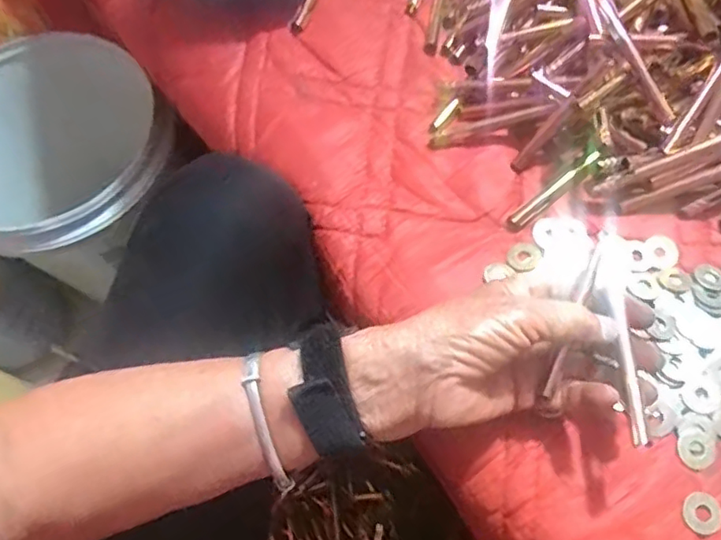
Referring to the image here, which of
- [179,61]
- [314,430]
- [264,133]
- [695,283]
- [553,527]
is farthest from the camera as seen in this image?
[179,61]

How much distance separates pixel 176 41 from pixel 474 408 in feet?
1.27

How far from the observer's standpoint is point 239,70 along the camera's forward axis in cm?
47.7

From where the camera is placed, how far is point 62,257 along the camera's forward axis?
2.553 feet

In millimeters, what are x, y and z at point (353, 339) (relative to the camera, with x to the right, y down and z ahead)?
(-3, 34, 301)

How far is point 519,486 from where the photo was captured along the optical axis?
0.34 metres

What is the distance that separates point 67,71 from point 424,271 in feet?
2.07

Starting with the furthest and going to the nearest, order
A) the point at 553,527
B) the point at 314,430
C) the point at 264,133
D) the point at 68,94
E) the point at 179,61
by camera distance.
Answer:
the point at 68,94 → the point at 179,61 → the point at 264,133 → the point at 553,527 → the point at 314,430

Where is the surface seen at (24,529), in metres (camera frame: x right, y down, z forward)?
(-0.147, 0.114, 0.279)

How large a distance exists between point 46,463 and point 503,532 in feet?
0.78

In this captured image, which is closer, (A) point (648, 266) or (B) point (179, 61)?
(A) point (648, 266)

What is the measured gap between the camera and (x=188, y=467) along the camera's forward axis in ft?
0.98

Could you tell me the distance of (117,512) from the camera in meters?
0.30

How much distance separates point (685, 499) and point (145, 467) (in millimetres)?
284

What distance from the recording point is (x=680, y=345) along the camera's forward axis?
35.0cm

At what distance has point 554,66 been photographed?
1.365 feet

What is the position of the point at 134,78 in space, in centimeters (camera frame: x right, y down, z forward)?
(-30.1, -25.7, 83.7)

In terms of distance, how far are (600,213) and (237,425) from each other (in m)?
0.26

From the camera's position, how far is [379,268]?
39.5 centimetres

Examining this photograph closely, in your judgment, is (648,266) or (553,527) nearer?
(553,527)

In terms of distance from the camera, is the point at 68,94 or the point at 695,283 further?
the point at 68,94

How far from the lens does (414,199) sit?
1.359 ft

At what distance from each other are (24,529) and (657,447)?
0.32 metres
